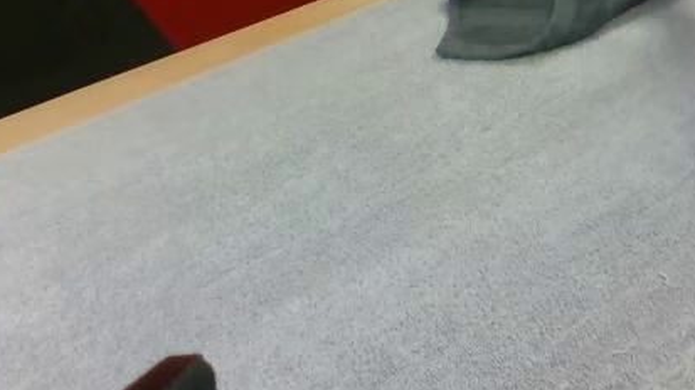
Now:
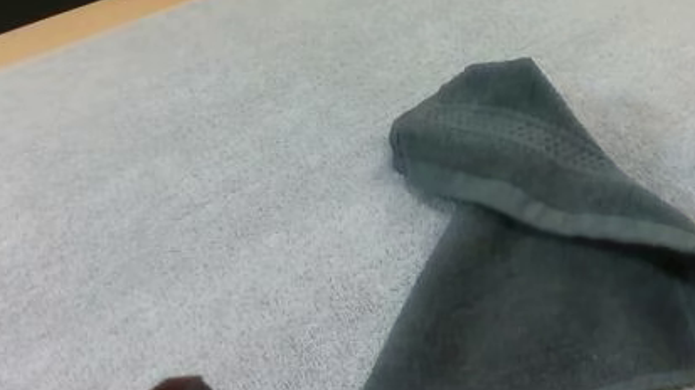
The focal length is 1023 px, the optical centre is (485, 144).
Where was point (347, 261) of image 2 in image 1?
[368, 324]
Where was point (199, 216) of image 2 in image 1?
[223, 282]
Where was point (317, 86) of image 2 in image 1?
[336, 150]
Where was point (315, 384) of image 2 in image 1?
out of view
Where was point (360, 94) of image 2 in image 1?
[379, 158]
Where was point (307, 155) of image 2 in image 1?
[327, 219]
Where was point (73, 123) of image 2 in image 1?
[100, 194]
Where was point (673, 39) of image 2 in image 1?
[685, 94]
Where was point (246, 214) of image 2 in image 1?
[269, 279]
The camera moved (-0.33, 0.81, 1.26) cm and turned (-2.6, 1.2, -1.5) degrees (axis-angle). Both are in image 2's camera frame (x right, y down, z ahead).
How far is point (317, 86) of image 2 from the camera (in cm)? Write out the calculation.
Match in image 1: (336, 150)
Lens distortion: small
With the camera's turn undone = (336, 150) rotated by (2.6, -1.2, 1.5) degrees = (314, 99)
Shift in y = 99 − 86 = 13 px
Pixels from centre = 99 − 144 = -45 px
Depth = (focal length × move down − pixels from centre × move ahead) / shift = (1023 × 0.81 − (-45) × 1.26) / 13 = (828.63 − (-56.7)) / 13 = 885.33 / 13 = 68.1 cm
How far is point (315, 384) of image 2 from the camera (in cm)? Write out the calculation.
Match in image 1: out of view, so can't triangulate
Depth ≈ 50.1 cm
